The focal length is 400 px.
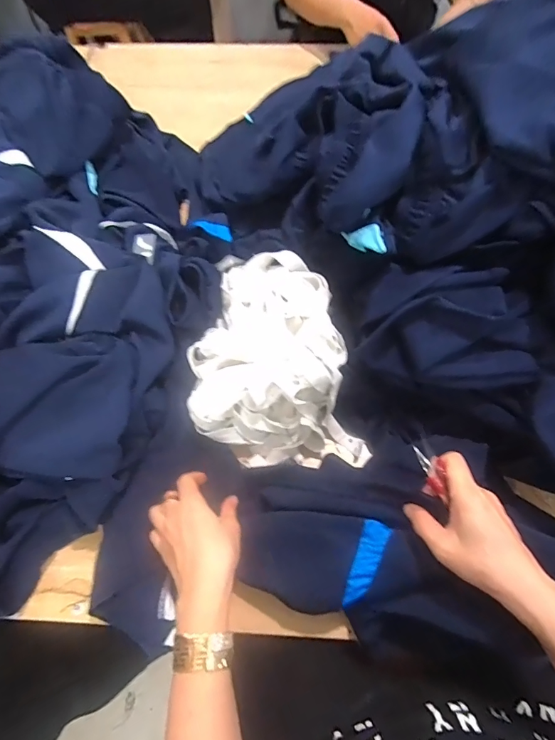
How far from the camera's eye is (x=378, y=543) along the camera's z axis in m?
0.386

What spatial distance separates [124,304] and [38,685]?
1.518 feet

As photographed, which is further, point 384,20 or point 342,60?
point 384,20

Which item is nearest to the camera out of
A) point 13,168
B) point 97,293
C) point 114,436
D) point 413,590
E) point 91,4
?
point 413,590

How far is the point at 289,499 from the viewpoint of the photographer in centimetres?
43.6

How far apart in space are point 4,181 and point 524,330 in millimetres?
653

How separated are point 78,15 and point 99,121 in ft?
3.673

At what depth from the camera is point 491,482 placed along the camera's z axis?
43.4 centimetres

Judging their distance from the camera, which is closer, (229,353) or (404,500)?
(404,500)

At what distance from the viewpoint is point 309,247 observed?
0.478 meters

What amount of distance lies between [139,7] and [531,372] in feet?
5.749

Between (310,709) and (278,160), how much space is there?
0.585 meters

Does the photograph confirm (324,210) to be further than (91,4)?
No

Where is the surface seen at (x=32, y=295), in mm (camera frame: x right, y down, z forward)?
(-279, -85, 454)

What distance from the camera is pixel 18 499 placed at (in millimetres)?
425

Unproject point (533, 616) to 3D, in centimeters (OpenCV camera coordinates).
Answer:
(18.8, 18.1, 29.2)

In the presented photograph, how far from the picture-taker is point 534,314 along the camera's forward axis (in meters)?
0.411

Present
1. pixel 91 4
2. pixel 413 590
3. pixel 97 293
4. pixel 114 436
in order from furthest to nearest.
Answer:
pixel 91 4
pixel 97 293
pixel 114 436
pixel 413 590

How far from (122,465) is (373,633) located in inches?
12.27

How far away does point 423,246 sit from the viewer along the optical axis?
1.383 feet

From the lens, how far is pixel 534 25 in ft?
1.267

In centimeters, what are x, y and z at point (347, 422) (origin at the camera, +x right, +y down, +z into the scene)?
(8.9, 6.6, 50.6)

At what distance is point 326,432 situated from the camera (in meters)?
0.502
